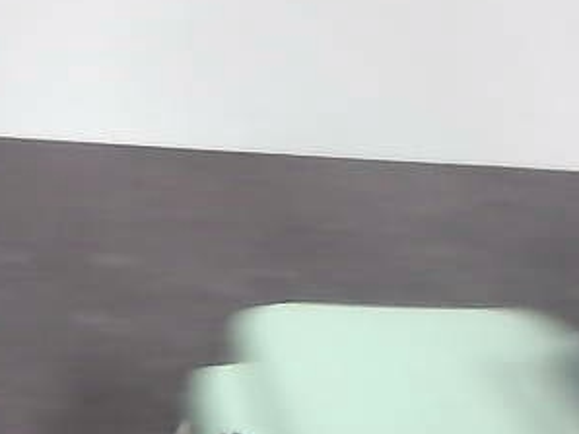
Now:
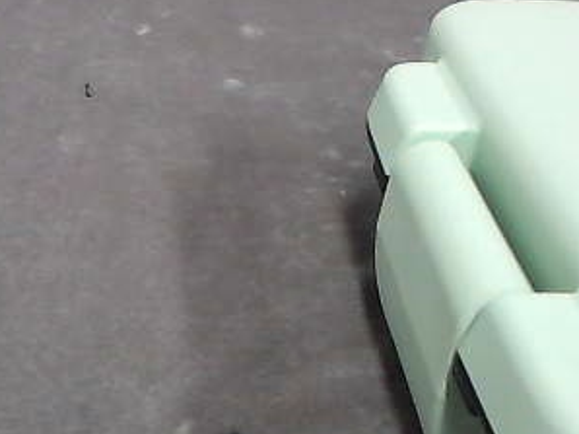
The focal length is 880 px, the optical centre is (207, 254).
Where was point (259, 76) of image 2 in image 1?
[113, 309]
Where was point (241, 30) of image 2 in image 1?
[99, 258]
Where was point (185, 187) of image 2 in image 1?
[50, 428]
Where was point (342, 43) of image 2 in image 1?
[183, 274]
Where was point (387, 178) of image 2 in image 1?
out of view
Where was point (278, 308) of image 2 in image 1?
out of view
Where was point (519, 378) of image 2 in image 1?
out of view
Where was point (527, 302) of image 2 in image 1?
out of view
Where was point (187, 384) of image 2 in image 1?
out of view
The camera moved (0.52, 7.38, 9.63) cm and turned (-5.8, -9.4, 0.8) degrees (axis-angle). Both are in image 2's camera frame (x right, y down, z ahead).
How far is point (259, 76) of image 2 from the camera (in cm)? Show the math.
Same point in image 1: (113, 309)
Lens distortion: small
Corrected for the turn = (113, 309) rotated by (5.8, 9.4, -0.8) degrees = (258, 220)
Parallax in y = 220 - 76 = 144 px
Pixels from centre = 220 - 254 = -34 px
Depth = (focal length * move down - pixels from centre * move ahead) / parallax = (880 * 7.38 - (-34) * 9.63) / 144 = (6494.4 - (-327.42)) / 144 = 6821.82 / 144 = 47.4 cm
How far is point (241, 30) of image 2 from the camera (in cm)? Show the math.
Same point in image 1: (99, 258)
Lens distortion: small
Corrected for the turn = (99, 258) rotated by (5.8, 9.4, -0.8) degrees = (243, 169)
Parallax in y = 169 - 30 = 139 px
Pixels from centre = 169 - 254 = -85 px
Depth = (focal length * move down - pixels from centre * move ahead) / parallax = (880 * 7.38 - (-85) * 9.63) / 139 = (6494.4 - (-818.55)) / 139 = 7312.95 / 139 = 52.6 cm
